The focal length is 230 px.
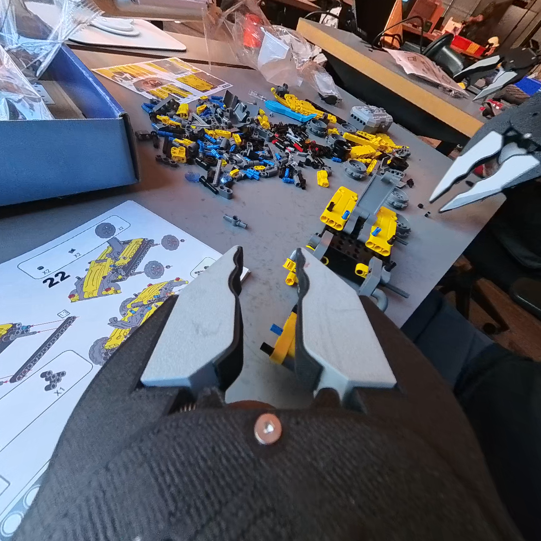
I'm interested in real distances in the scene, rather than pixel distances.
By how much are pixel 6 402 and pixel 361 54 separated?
2.857 feet

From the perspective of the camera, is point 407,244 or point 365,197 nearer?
point 365,197

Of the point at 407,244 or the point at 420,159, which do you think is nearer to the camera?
the point at 407,244

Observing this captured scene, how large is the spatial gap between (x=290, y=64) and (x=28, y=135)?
50.8 cm

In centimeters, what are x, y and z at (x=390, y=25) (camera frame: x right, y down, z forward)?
(43.6, -89.0, 82.4)

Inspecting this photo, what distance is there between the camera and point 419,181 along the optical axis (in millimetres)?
412

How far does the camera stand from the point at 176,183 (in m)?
0.235

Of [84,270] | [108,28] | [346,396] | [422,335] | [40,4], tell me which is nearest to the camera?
[346,396]

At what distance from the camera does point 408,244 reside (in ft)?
0.934

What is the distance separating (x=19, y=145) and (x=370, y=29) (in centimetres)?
106.5

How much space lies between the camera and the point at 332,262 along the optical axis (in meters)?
0.204

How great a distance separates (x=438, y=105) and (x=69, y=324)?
2.479 feet

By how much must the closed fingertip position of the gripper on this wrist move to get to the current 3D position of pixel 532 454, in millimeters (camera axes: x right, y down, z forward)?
(208, 161, 28)

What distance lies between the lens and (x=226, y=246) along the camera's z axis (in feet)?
0.669

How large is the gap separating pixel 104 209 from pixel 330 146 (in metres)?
0.355

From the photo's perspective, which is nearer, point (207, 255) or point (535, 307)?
point (207, 255)

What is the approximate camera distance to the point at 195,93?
0.370 meters

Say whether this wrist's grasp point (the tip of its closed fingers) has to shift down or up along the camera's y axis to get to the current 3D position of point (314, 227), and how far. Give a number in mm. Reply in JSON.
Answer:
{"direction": "up", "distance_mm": 33}

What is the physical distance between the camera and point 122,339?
0.137 meters

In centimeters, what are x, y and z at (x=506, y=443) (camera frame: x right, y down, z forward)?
(20.5, 15.1, 19.8)

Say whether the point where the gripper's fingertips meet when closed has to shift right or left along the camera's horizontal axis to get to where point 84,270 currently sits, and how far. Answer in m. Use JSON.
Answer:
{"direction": "left", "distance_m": 0.127}

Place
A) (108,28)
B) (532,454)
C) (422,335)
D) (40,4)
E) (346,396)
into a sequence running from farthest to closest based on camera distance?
(108,28) > (422,335) > (40,4) > (532,454) > (346,396)

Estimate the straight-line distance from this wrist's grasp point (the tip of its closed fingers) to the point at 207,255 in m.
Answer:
0.066

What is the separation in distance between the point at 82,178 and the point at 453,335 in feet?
1.525

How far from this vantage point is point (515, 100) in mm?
784

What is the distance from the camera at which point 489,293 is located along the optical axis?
4.569 ft

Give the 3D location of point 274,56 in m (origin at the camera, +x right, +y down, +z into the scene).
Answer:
(0.006, -0.384, 0.406)
